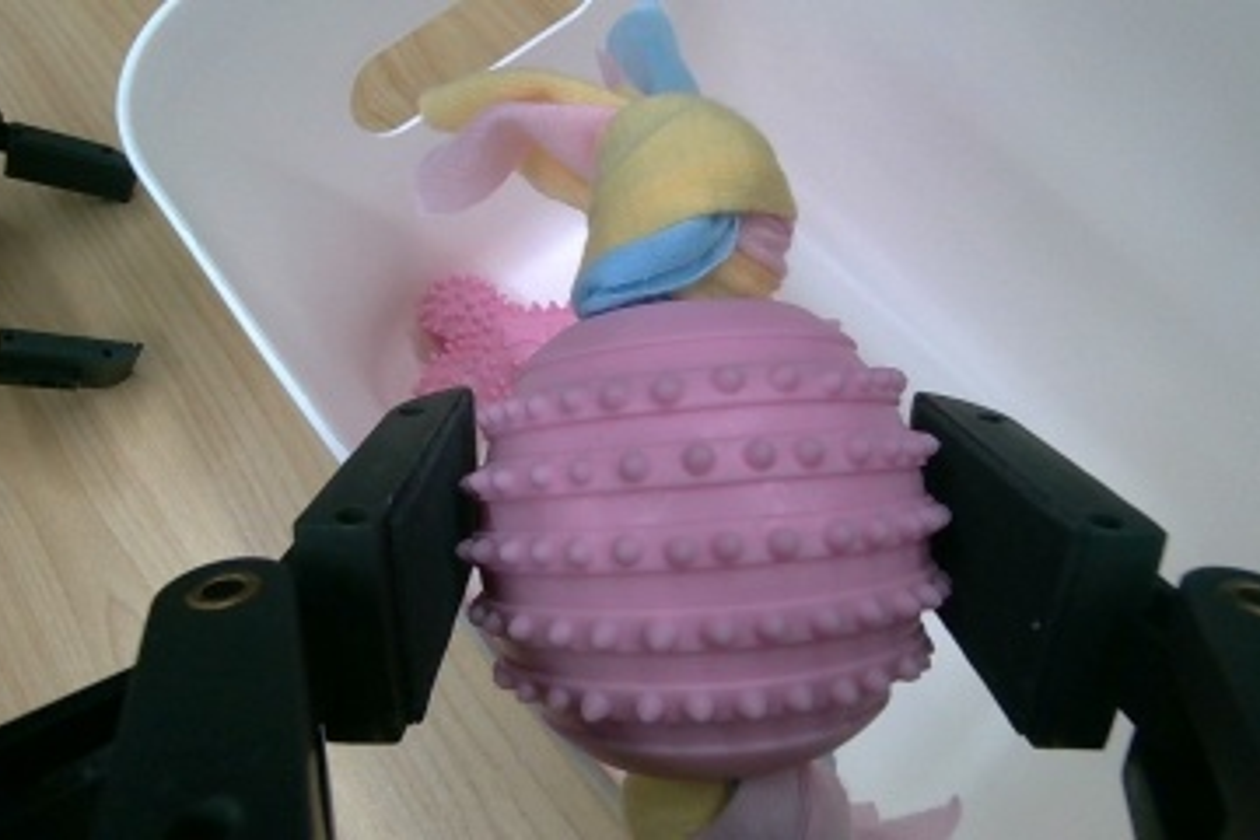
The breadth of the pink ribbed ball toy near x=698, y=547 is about 5 centimetres.
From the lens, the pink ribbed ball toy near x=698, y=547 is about 7 centimetres away.
